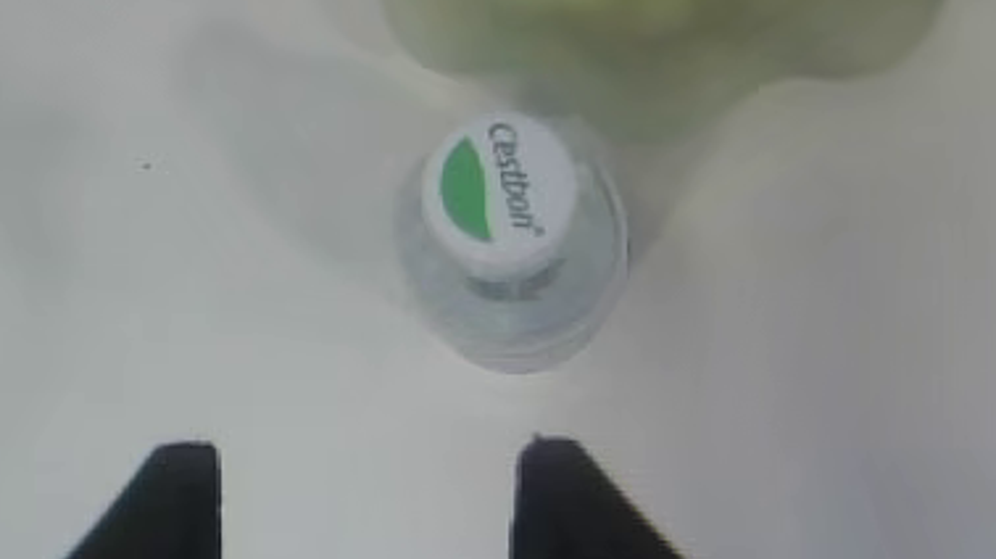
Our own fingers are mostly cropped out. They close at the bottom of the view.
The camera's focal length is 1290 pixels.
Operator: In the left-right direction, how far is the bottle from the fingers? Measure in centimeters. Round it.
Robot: 3 cm to the right
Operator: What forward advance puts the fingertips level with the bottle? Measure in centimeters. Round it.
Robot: 14 cm
